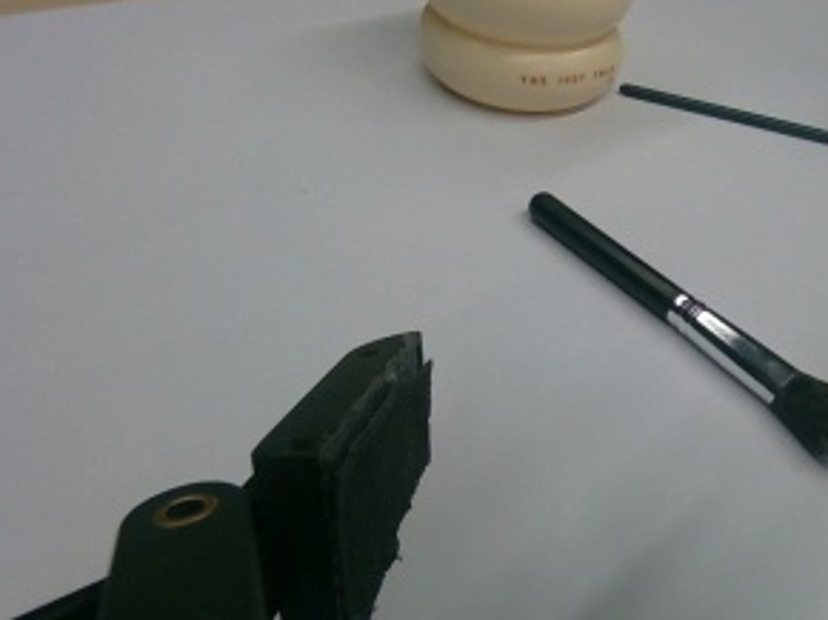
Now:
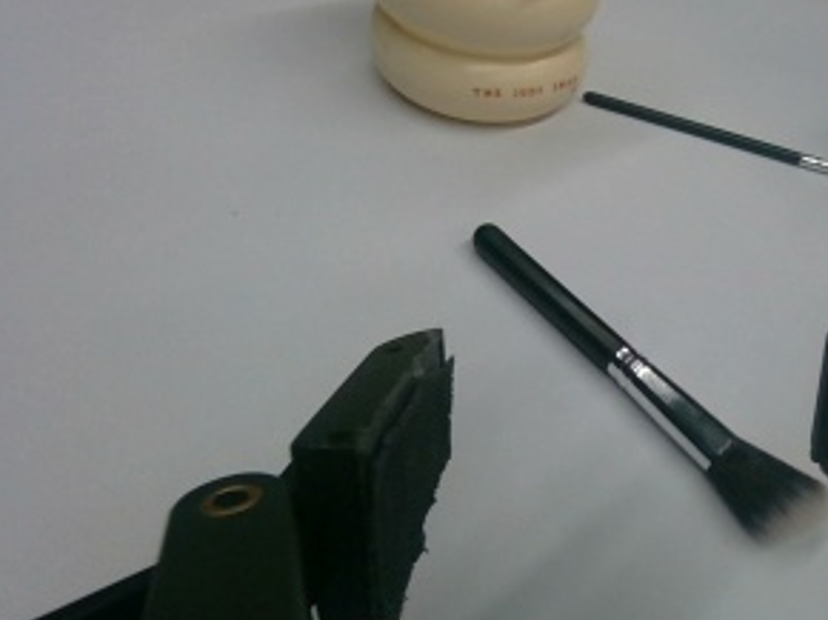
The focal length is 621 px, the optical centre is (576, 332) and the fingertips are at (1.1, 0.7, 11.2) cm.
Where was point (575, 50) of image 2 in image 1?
[612, 42]
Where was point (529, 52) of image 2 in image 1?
[570, 42]
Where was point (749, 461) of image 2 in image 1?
[813, 391]
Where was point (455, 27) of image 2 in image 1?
[500, 18]
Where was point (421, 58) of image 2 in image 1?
[469, 51]
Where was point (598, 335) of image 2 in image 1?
[656, 286]
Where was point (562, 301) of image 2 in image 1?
[621, 259]
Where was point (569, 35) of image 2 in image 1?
[606, 26]
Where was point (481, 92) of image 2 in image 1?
[527, 80]
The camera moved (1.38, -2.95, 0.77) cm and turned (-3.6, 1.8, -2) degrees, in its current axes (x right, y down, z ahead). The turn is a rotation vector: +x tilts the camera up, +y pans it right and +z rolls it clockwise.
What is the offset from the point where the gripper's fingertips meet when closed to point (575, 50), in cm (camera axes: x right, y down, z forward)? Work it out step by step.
In image 1: (612, 42)
Lens distortion: small
With the camera's turn undone = (612, 42) rotated by (3.6, -1.8, 2) degrees = (604, -5)
Shift in y = -5 - 50 = -55 px
Pixels from centre = -5 - 332 = -337 px
Depth = (focal length * move down - pixels from centre * move ahead) / shift = (621 * (-2.95) - (-337) * 0.77) / (-55) = (-1831.95 - (-259.49)) / (-55) = -1572.46 / (-55) = 28.6 cm
Right of the camera ≈ -0.1 cm
Down from the camera ≈ -13.1 cm
From the fingertips = (right, down, depth) - fingertips = (-0.1, -13.1, 28.6) - (1.1, 0.7, 11.2) = (-1.2, -13.8, 17.4) cm
Between the fingers? no
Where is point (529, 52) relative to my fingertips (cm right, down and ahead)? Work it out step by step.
In image 1: (570, 42)
Lens distortion: small
With the camera's turn undone = (570, 42) rotated by (3.6, -1.8, 2) degrees = (561, -8)
Shift in y = -8 - 52 = -60 px
Pixels from centre = -8 - 332 = -340 px
Depth = (focal length * move down - pixels from centre * move ahead) / shift = (621 * (-2.95) - (-340) * 0.77) / (-60) = (-1831.95 - (-261.8)) / (-60) = -1570.15 / (-60) = 26.2 cm
Right of the camera = (x - centre x) * depth / focal length = (529 - 576) * 26.2 / 621 = -2.0 cm
Down from the camera = (y - centre y) * depth / focal length = (52 - 332) * 26.2 / 621 = -11.8 cm
From the fingertips = (right, down, depth) - fingertips = (-2.0, -11.8, 26.2) - (1.1, 0.7, 11.2) = (-3.1, -12.5, 15.0) cm
Between the fingers? no
